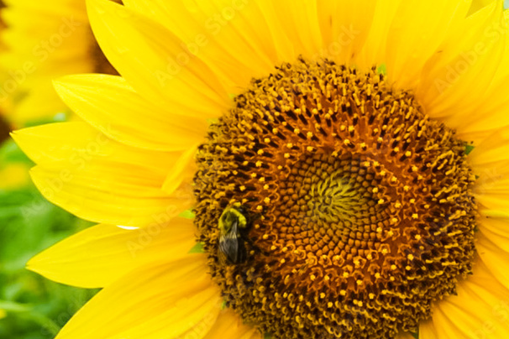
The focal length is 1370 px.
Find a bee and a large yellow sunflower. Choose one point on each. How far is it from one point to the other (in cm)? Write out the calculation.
Bee: at (232, 236), depth ≈ 40.0 cm
Large yellow sunflower: at (335, 205), depth ≈ 41.2 cm
Offset in the image plane ≈ 3.2 cm
Depth offset = 41.2 - 40.0 = 1.2 cm
Distance = √(offset in the image plane² + depth offset²) = √(3.2² + 1.2²) = 3.4 cm
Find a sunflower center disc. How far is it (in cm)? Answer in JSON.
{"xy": [335, 207], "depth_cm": 41.2}
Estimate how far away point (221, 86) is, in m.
0.415
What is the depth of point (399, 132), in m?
0.401
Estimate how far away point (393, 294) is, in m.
0.403
